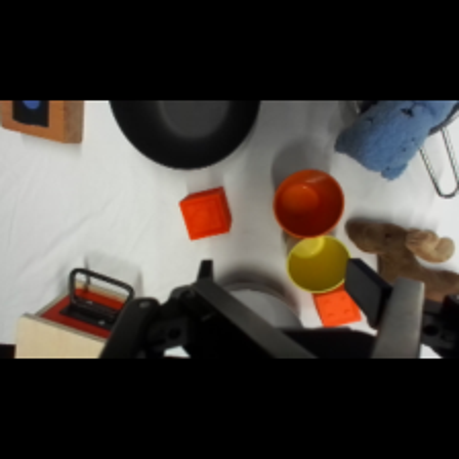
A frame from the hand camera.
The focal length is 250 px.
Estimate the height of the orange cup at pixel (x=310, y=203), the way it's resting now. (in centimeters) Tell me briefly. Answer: The orange cup at pixel (x=310, y=203) stands 7.6 centimeters high.
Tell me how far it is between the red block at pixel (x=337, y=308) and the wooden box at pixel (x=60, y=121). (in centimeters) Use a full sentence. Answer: The real-world distance between the red block at pixel (x=337, y=308) and the wooden box at pixel (x=60, y=121) is approximately 46.6 centimeters.
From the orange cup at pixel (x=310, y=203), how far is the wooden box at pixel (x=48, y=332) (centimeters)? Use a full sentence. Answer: The direct distance between the orange cup at pixel (x=310, y=203) and the wooden box at pixel (x=48, y=332) works out to 40.8 centimeters.
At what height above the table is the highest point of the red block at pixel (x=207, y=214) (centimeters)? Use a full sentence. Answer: Measured up from the table, the highest point of the red block at pixel (x=207, y=214) is at 5.1 centimeters.
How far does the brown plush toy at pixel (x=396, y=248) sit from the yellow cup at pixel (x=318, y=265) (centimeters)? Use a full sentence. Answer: Measured point to point, the yellow cup at pixel (x=318, y=265) and the brown plush toy at pixel (x=396, y=248) are 10.3 centimeters apart.
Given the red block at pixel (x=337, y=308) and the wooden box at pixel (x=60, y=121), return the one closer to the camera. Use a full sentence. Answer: In the comparison between the red block at pixel (x=337, y=308) and the wooden box at pixel (x=60, y=121), the closer to the camera is the wooden box.
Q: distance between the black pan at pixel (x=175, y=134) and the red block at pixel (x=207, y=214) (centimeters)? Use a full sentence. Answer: The Euclidean distance from the black pan at pixel (x=175, y=134) to the red block at pixel (x=207, y=214) measures 12.4 centimeters.
